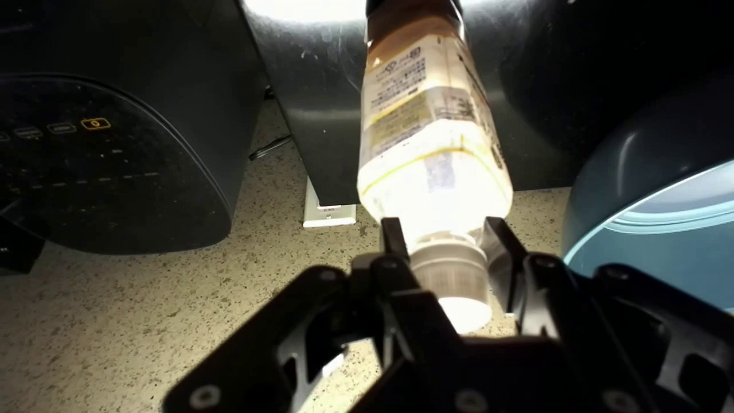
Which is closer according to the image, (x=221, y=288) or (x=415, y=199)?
(x=415, y=199)

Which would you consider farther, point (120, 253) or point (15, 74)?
point (120, 253)

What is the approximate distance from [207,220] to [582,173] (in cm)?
37.4

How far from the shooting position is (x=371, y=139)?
192 millimetres

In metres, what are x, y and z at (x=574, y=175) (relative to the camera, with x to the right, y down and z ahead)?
(0.212, -0.033, 0.434)

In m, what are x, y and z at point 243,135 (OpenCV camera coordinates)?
(-0.154, -0.088, 0.513)

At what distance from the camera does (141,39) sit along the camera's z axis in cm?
36.9

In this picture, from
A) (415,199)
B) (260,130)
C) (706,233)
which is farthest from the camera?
(260,130)

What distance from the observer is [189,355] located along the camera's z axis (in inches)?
18.67

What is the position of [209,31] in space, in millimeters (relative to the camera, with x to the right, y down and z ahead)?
(-171, -189, 451)

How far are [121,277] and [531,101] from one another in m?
0.521

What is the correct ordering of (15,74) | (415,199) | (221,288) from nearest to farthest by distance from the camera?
(415,199) < (15,74) < (221,288)

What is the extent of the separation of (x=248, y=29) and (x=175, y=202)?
217 mm

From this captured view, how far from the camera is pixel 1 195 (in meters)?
0.429

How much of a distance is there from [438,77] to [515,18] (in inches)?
5.58

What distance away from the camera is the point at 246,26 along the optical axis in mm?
301

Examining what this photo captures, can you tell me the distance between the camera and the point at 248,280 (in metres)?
0.515

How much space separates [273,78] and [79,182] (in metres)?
0.234

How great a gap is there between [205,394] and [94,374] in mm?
511

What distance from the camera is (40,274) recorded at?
55.7 centimetres

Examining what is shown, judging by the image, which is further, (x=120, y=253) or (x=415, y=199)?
(x=120, y=253)

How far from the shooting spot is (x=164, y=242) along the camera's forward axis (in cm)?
49.8

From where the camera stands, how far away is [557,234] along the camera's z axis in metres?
0.501
